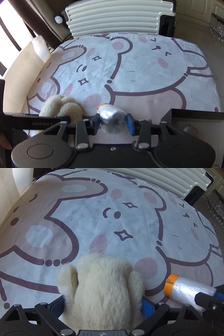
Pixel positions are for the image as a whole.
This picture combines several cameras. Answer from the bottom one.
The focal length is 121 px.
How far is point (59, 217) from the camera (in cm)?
22.1
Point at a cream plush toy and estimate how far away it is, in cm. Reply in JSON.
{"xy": [102, 288], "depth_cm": 10.7}
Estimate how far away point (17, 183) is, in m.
0.214
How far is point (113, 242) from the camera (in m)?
0.216
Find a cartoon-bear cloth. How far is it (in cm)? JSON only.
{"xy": [119, 223], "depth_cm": 23.4}
